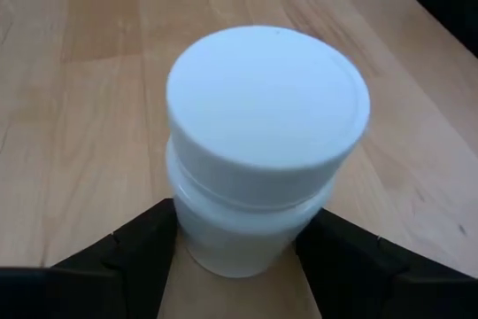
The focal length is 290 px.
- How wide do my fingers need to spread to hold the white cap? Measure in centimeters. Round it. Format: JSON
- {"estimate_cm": 4}
